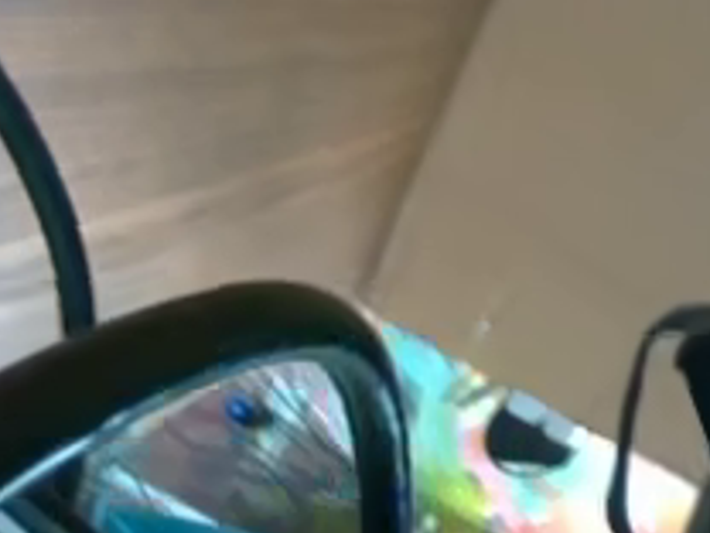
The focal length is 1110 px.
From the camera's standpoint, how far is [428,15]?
74.8cm

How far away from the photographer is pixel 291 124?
2.104ft

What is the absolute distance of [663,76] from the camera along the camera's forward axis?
813 mm

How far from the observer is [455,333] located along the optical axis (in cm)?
93.8

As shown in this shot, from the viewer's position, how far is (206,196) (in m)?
0.595

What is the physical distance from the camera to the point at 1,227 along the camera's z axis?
450 millimetres

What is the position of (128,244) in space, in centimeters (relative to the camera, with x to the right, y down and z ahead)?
(-10.2, -0.8, 54.4)

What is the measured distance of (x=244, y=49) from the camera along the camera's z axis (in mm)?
549

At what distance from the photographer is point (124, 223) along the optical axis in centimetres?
53.1

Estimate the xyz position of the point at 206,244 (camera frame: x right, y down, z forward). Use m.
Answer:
(-0.077, -0.010, 0.624)

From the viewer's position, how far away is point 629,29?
32.18 inches
